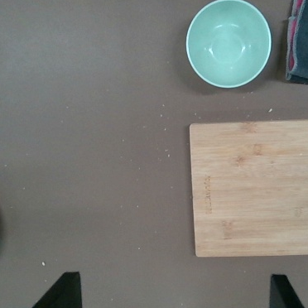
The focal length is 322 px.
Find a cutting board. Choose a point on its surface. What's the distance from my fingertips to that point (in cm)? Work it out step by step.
Where the fingertips would meet: at (178, 281), depth ≈ 16.4 cm
Cutting board: at (291, 185), depth ≈ 53.7 cm
Ahead = object depth - fingertip depth = 53.7 - 16.4 = 37.3 cm
Right of the fingertips ≈ 16.5 cm
Down from the fingertips ≈ -2.5 cm
Total distance = √(ahead² + right² + down²) = √(37.3² + 16.5² + (-2.5)²) = 40.9 cm
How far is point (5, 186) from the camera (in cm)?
57.2
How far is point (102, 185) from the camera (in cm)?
56.4
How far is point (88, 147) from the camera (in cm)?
54.8
